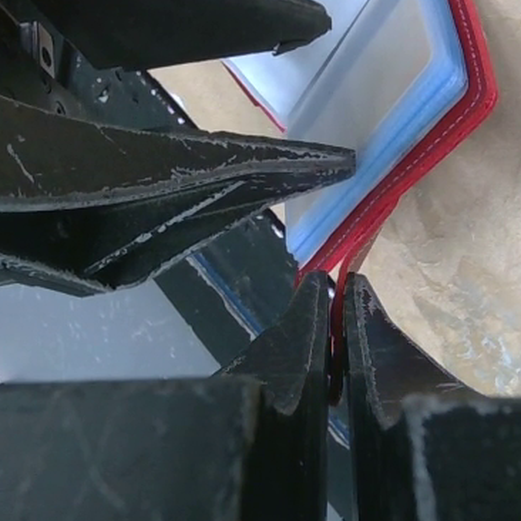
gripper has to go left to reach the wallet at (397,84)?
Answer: No
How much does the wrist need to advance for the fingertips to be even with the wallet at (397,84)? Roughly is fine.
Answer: 5 cm
